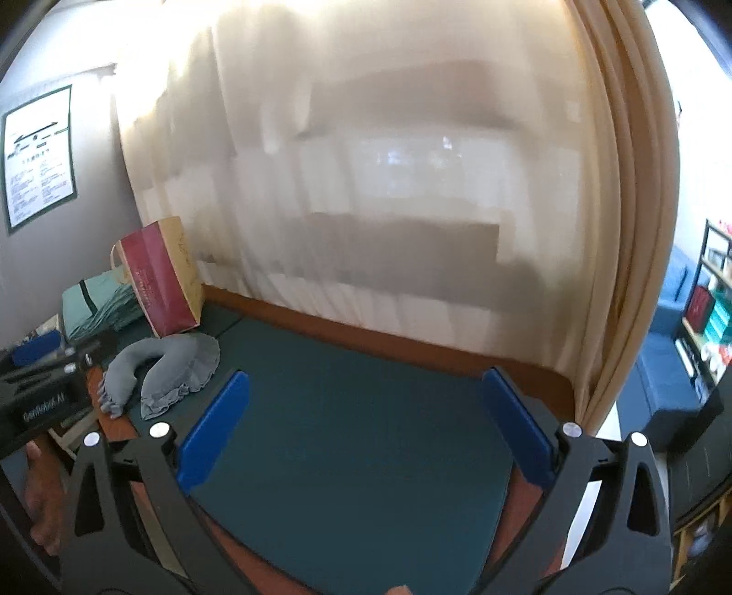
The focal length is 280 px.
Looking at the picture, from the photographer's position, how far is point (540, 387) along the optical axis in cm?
50.9

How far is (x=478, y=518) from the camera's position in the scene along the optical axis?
29.5cm

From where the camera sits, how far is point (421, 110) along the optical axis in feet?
1.367

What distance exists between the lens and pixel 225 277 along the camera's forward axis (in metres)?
0.985

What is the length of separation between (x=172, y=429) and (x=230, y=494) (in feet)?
1.425

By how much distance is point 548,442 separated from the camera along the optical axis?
0.203ft

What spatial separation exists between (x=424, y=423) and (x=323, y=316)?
452 mm

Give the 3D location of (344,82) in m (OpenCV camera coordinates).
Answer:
(-0.040, -0.421, 0.439)

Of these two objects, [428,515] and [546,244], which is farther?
[546,244]

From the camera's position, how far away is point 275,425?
487 mm

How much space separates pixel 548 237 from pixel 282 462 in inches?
24.45

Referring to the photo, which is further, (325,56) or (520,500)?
(325,56)

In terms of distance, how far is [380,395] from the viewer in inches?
21.51

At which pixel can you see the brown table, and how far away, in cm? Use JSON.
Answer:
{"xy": [411, 350], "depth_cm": 66.6}

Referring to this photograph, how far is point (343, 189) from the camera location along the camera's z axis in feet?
1.884

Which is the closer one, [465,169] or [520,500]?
[520,500]

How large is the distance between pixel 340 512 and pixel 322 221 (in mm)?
594

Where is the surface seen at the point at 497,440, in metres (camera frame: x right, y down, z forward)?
(0.235, 0.256, 0.413)
